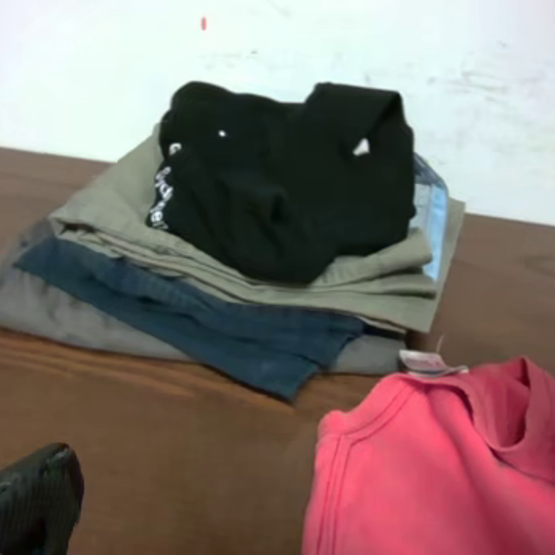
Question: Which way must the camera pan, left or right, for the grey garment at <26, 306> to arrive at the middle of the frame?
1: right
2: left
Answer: 2

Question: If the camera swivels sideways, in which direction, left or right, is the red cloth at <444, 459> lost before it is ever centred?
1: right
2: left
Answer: 2

